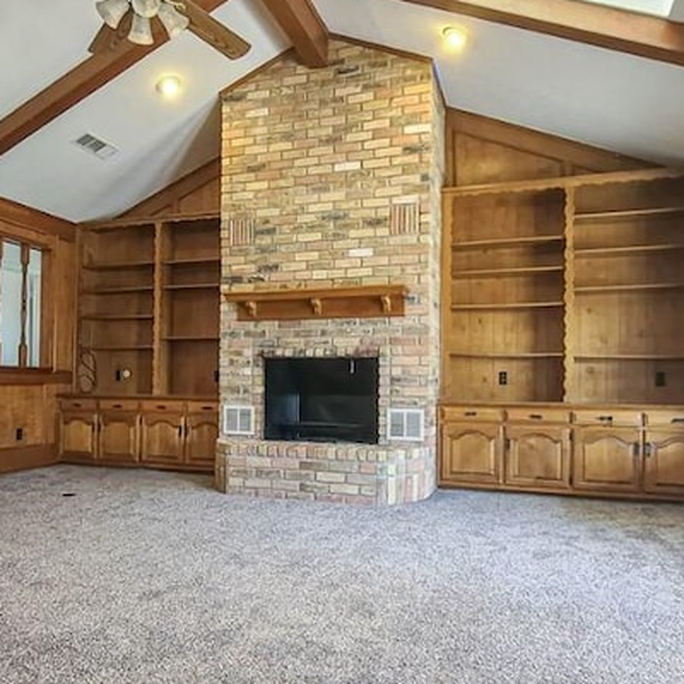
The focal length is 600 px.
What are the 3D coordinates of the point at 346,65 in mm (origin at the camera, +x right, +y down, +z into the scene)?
(27, -2393, 5348)

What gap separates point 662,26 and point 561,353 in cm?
268

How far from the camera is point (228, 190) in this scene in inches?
219

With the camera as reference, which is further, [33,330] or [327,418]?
[33,330]

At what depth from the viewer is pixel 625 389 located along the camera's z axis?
18.3 ft

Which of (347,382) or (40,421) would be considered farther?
(40,421)

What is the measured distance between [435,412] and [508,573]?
2379mm

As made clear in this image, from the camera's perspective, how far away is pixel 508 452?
5.19 metres

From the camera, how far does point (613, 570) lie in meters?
3.05

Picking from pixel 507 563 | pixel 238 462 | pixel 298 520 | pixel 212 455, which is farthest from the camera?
pixel 212 455

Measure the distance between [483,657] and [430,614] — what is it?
0.39m

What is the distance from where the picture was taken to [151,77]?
526 cm

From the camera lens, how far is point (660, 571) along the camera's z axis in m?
3.04

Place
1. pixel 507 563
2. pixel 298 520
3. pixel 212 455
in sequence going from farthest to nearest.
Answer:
pixel 212 455 → pixel 298 520 → pixel 507 563

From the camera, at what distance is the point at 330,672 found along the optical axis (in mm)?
1861

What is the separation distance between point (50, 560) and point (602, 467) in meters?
4.17

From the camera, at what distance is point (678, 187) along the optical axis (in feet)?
18.3

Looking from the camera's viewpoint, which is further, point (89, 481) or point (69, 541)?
point (89, 481)

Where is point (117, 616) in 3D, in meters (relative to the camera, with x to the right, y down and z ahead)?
(-0.89, 1.08, 2.27)

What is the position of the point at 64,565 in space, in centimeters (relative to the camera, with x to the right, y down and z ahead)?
(-140, 112, 290)

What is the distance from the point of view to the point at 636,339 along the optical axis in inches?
219

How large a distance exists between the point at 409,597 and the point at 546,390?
3.61 m

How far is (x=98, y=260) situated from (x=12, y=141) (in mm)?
2184
